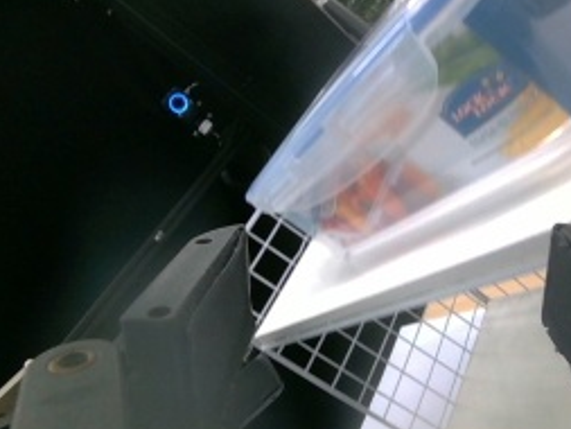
Please tell me the depth of pixel column 123, row 156 as seen from the camera. Give it in cm. No need to be exact. Just the number.

147

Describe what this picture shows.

A tilted, slightly blurry view past dark gripper fingers shows a clear plastic container with a blue rim and a colourful label on a white surface, with a white wire grid beside it and a dark background.

How far is pixel column 436, row 366 from where the picture was taken? Give it in cm. No need to be exact. Just the number.

46

how far away is the box near column 466, row 82 from the camera in this shot
Give it in cm. No need to be exact. Just the number.

15

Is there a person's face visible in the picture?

No, there isn't.

Please tell me the depth of pixel column 459, row 333 as seen from the camera. Give it in cm. No need to be exact. Just the number.

46

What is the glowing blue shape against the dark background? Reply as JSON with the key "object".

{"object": "ring-shaped light"}

